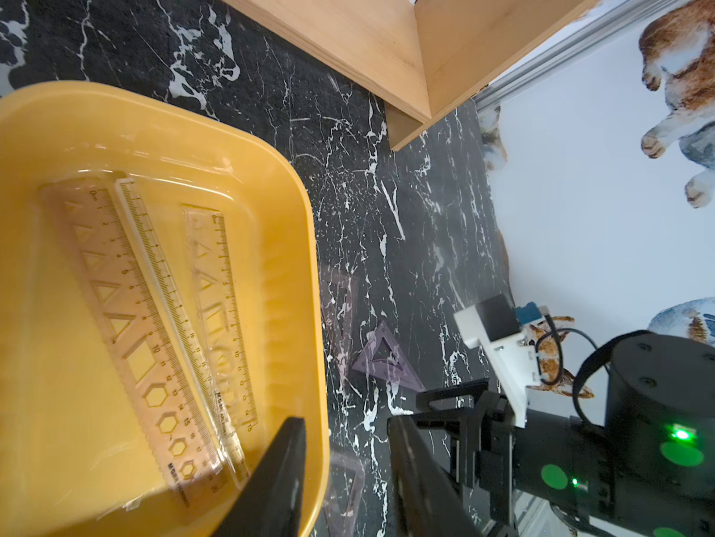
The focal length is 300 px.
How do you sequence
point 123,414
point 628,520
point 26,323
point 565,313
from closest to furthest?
point 26,323, point 123,414, point 628,520, point 565,313

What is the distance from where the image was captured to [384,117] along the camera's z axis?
1.380 ft

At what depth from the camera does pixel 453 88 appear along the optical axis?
33.1 cm

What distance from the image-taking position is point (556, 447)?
22.8cm

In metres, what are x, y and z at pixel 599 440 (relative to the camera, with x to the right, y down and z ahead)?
(0.173, 0.115, 0.220)

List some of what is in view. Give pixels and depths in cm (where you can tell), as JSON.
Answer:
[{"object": "shorter stencil ruler", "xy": [225, 315], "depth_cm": 22.1}, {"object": "clear straight ruler", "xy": [173, 312]}, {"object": "long stencil ruler", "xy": [136, 325], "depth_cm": 18.6}]

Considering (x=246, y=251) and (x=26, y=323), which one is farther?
(x=246, y=251)

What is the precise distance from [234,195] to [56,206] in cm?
10.5

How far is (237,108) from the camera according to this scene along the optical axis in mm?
264

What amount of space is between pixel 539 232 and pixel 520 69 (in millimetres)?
323

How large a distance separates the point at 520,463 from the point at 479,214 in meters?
0.45

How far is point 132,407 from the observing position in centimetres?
17.9

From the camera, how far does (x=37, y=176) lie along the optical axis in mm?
160

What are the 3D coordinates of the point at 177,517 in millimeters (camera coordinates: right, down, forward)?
(-112, 145, 186)

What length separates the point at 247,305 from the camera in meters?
0.24

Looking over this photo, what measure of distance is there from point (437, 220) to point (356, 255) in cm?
19.6

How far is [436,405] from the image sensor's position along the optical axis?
0.33m

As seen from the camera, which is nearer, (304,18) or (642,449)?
(642,449)
